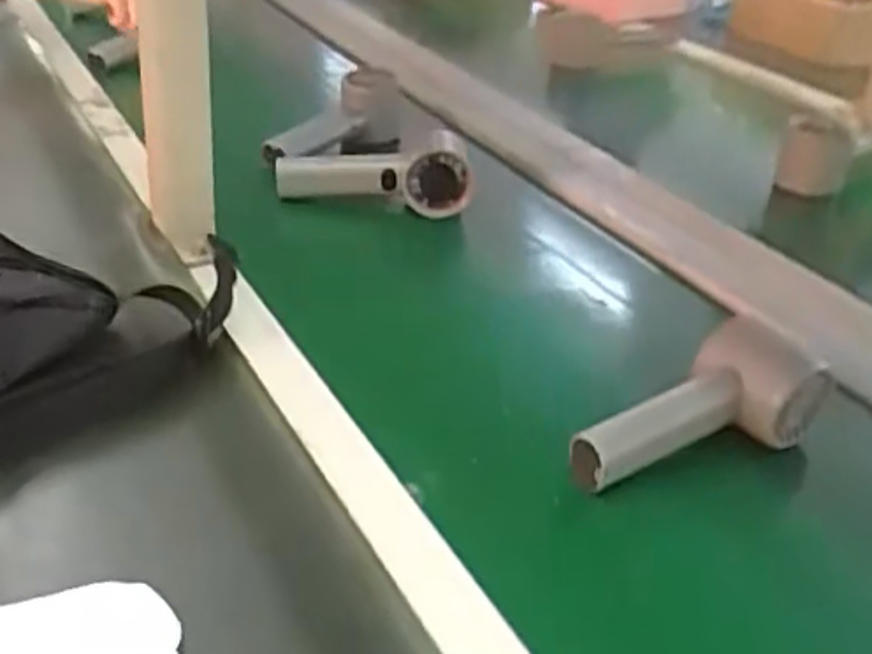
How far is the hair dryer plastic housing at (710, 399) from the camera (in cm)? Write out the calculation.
Edge pixels: (587, 491), (786, 339)
Physical size ≈ 13.4 cm
Size in the image = √((786 − 587)² + (491 − 339)²) = 250 px
Focal length ≈ 1000 px
Distance from the camera = focal length × physical size ÷ size in the image = 1000 × 13.4 ÷ 250 = 53.6 cm
